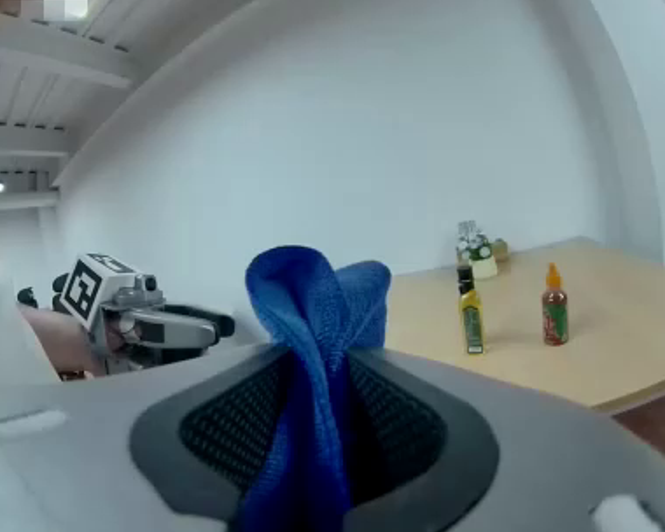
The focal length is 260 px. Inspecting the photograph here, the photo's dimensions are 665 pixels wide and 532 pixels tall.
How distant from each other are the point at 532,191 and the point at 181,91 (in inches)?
94.40

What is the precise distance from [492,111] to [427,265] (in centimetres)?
82.1

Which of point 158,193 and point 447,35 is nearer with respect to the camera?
point 447,35

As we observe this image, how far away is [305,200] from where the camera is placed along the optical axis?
1.44m

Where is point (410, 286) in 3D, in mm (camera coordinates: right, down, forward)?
(342, 93, 1158)

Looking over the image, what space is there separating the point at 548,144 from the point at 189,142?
7.278 ft

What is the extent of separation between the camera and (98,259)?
238mm

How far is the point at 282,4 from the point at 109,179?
94.48 inches

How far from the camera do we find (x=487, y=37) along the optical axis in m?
0.90

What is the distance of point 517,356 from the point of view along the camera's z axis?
50.3 centimetres

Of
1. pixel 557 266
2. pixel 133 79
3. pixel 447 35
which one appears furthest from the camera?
pixel 133 79

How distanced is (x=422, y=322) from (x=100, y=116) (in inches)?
128.78

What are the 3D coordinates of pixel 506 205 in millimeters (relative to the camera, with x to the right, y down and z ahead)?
(831, -258, 1112)

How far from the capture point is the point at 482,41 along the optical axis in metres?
0.91

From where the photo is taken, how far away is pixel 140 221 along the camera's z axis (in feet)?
6.66

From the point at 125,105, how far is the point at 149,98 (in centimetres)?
31.9

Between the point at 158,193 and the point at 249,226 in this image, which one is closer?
the point at 249,226

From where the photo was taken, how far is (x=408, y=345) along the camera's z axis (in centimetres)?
69.6

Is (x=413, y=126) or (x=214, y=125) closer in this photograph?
(x=413, y=126)

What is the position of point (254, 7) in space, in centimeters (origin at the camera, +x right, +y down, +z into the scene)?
(-49.1, -162.8, 114.7)

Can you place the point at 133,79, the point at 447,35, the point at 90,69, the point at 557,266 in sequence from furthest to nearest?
the point at 133,79 → the point at 90,69 → the point at 447,35 → the point at 557,266

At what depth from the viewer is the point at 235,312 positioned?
1.82m

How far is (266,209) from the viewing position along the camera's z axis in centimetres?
153.8
